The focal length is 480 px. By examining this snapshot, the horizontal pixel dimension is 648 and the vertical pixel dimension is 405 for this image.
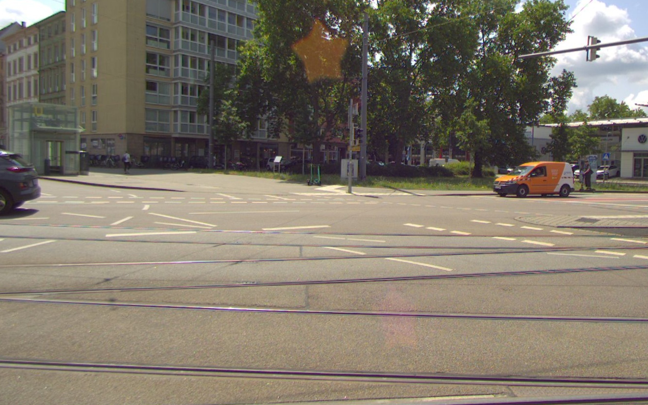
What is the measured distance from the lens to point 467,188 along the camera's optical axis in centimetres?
2677

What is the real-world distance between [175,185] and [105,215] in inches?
541

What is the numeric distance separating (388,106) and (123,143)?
25831 mm

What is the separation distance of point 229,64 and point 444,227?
47.7m

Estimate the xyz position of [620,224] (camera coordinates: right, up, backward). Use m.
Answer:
(7.20, -0.54, -11.03)

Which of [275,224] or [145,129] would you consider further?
[145,129]

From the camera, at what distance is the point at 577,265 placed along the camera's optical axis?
6.90 metres

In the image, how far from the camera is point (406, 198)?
65.2 feet

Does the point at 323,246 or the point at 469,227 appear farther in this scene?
the point at 469,227

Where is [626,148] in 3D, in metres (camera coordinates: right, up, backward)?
(38.83, 6.55, -57.69)

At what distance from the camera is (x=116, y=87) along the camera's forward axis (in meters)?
48.7

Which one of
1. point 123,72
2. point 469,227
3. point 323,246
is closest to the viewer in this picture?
point 323,246

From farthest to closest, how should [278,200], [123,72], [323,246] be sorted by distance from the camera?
1. [123,72]
2. [278,200]
3. [323,246]

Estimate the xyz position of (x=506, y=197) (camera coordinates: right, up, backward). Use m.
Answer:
(8.02, 0.18, -20.50)

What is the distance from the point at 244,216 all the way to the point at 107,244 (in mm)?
4375

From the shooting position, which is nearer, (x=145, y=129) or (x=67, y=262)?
(x=67, y=262)

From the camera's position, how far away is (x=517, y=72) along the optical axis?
44529 mm

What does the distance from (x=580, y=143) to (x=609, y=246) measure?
2812 cm

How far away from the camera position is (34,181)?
12351 millimetres

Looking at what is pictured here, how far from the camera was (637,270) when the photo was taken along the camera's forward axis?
21.3 feet

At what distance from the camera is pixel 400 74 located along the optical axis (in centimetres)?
3701

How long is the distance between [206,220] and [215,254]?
405 centimetres

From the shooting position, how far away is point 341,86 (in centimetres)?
4714
